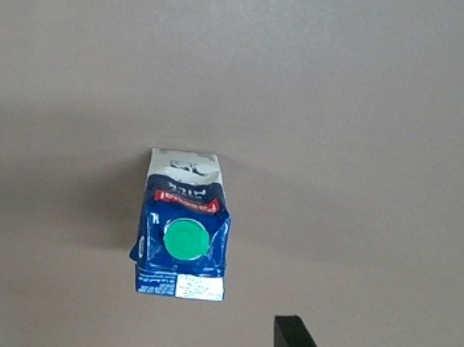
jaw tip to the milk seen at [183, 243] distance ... 0.236 m.
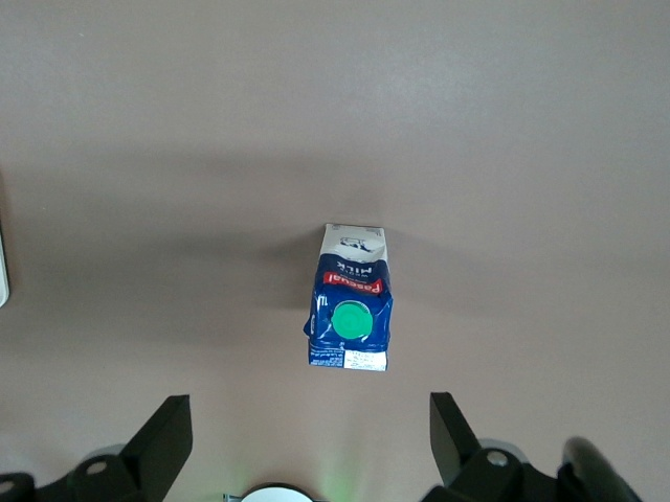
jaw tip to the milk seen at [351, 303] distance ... 0.186 m.
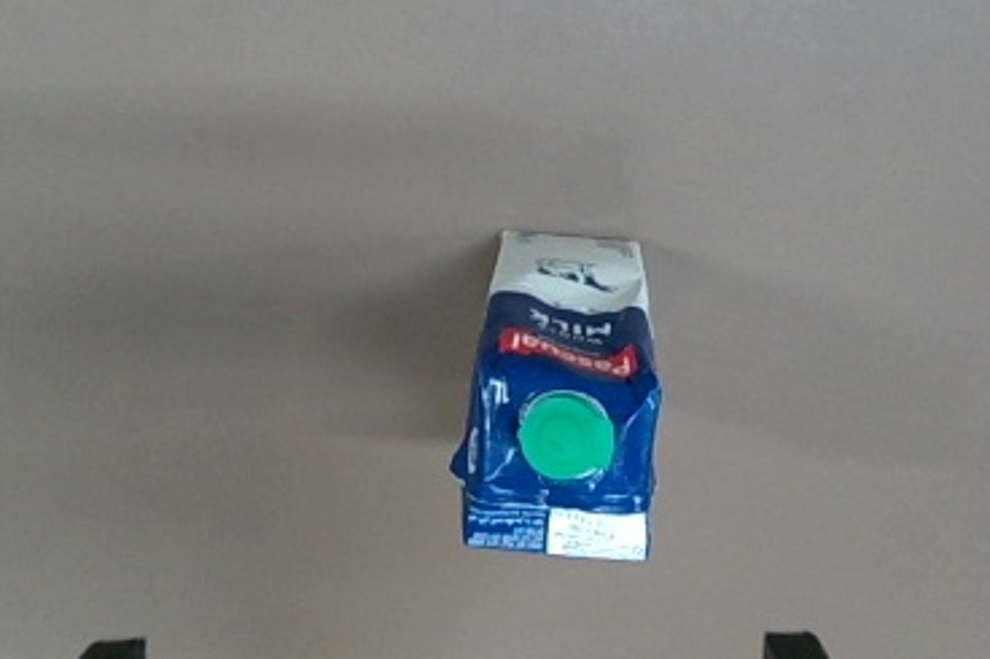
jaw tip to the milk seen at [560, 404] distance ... 0.217 m.
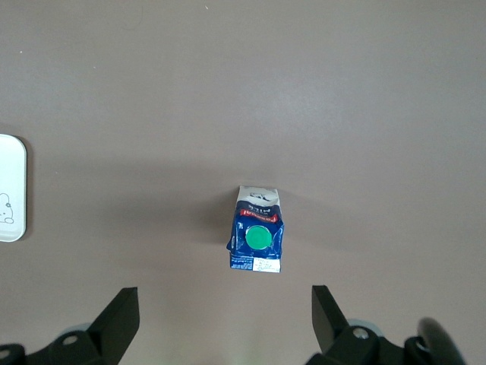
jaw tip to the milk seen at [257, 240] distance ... 0.234 m.
